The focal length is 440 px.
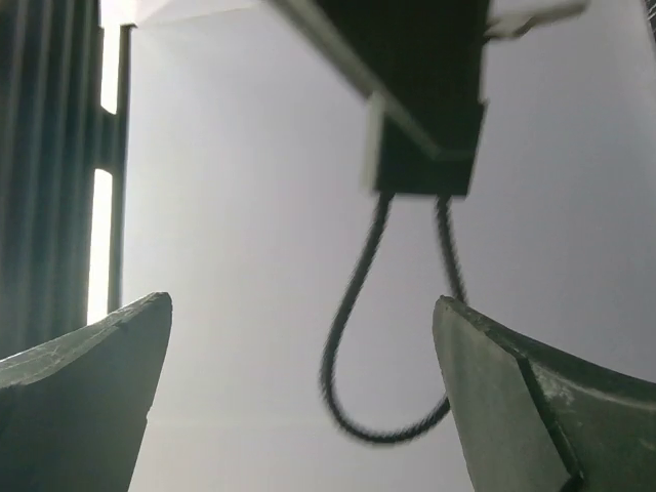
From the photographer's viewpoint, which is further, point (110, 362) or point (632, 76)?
point (632, 76)

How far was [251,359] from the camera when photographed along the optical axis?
2.518 feet

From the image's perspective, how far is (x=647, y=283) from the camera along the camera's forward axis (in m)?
0.696

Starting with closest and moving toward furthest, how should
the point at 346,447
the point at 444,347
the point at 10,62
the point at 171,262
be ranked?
the point at 444,347 → the point at 346,447 → the point at 171,262 → the point at 10,62

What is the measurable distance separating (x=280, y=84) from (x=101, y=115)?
227.1 cm

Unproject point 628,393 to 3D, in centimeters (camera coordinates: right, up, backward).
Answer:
(4.7, -2.3, -7.0)

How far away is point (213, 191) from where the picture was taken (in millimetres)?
843

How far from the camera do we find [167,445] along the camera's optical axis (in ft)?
2.498

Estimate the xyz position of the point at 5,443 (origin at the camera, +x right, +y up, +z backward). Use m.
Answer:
(-0.050, -0.031, -0.065)

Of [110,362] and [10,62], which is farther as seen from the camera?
[10,62]

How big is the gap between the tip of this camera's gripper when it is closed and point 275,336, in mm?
641

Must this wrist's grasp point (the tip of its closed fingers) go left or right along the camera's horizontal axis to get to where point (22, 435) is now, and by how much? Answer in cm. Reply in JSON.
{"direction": "left", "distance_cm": 4.0}

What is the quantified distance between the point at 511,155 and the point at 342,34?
0.734 metres

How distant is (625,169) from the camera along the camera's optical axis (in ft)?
2.414

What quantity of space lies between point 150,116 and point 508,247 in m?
0.737

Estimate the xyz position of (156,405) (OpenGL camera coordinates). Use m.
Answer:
(-0.309, -0.287, -0.778)

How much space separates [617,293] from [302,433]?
1.786 feet

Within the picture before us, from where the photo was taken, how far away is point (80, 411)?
0.288ft

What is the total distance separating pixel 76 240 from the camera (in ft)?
7.668

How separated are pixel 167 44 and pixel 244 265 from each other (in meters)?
0.522

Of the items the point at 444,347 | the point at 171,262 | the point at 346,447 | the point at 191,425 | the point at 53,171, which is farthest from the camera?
the point at 53,171

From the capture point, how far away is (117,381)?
10.5 cm

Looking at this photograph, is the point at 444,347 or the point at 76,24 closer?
the point at 444,347

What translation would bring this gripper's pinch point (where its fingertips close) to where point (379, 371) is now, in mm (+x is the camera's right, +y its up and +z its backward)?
(94, -187, -582)

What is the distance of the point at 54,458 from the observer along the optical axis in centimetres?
7.9

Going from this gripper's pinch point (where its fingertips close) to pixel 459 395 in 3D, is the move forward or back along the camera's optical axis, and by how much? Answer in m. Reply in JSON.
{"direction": "back", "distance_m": 0.025}

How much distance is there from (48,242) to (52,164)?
413 millimetres
